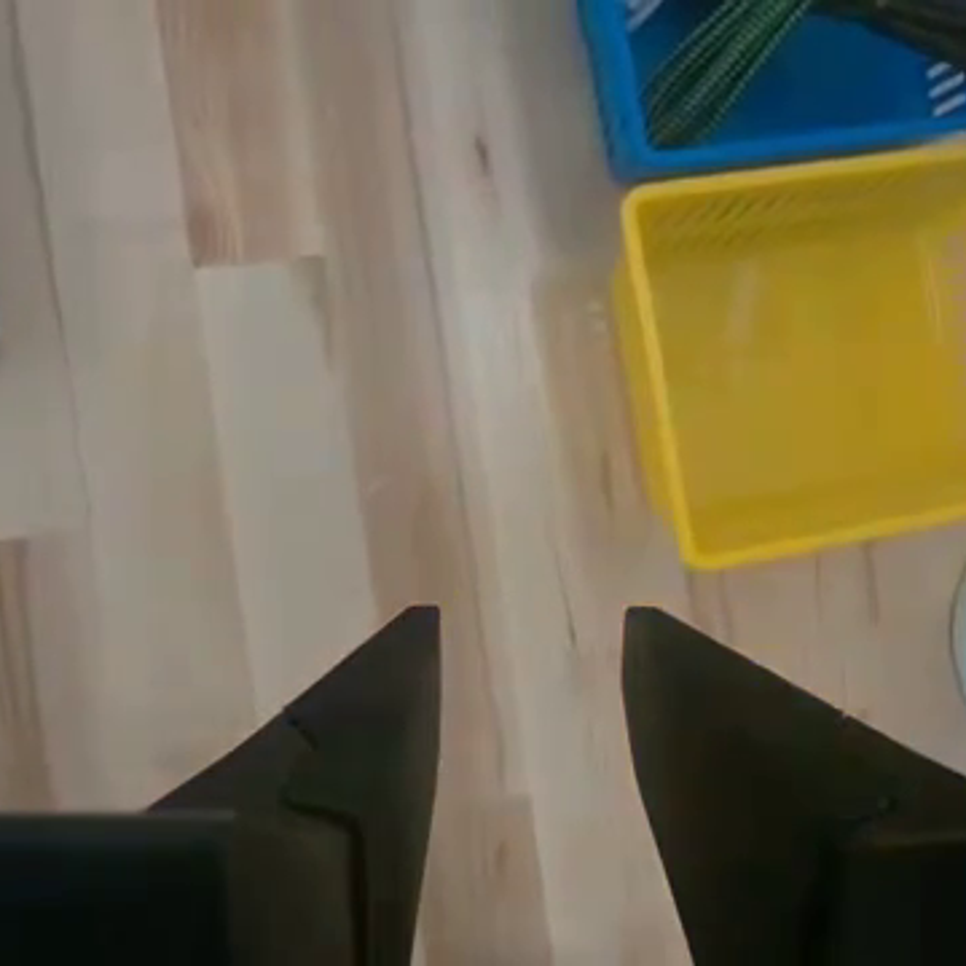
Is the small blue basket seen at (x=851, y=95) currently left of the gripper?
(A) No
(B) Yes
(A) No
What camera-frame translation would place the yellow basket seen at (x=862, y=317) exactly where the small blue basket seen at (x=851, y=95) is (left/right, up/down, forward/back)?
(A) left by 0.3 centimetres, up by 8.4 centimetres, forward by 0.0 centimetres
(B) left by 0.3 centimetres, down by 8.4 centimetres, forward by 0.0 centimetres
(A) left by 0.3 centimetres, up by 8.4 centimetres, forward by 0.0 centimetres
